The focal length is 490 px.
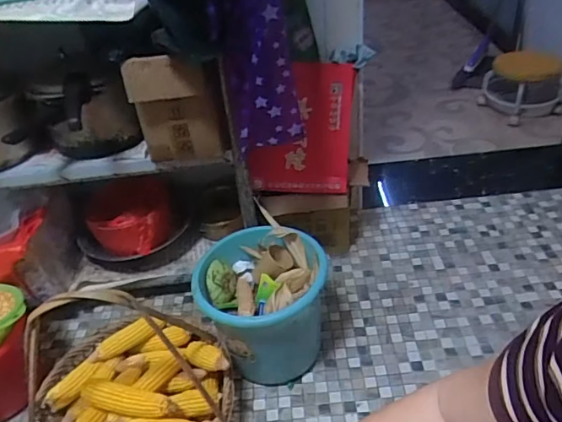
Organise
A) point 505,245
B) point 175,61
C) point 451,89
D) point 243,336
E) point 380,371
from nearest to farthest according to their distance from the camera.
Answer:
point 175,61, point 243,336, point 380,371, point 505,245, point 451,89

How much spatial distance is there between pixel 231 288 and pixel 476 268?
668 millimetres

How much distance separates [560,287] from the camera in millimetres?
1232

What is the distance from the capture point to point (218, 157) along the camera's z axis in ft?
3.703

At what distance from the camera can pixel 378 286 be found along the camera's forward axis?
1333 mm

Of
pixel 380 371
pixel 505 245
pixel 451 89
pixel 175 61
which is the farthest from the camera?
pixel 451 89

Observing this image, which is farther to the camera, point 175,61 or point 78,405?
point 78,405

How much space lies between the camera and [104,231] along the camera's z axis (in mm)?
1257

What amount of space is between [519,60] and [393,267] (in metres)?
0.905

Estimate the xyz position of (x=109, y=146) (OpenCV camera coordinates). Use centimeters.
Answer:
(-39.2, -14.7, 112.2)

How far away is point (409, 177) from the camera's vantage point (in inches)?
64.14

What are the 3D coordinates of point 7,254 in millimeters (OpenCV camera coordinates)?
(-625, 99, 1121)

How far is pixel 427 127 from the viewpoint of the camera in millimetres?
1770

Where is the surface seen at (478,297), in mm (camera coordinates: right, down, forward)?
(504, 221, 1255)

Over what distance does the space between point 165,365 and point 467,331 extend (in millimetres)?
716

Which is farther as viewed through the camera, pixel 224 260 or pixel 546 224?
pixel 546 224

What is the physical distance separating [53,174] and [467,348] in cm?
103.6

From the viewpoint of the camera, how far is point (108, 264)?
1320mm

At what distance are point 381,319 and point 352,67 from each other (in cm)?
63.4

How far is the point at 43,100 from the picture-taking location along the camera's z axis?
101.8 cm

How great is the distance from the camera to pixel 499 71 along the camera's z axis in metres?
1.668

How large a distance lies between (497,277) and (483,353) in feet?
0.787

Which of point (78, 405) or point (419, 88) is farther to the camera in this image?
point (419, 88)
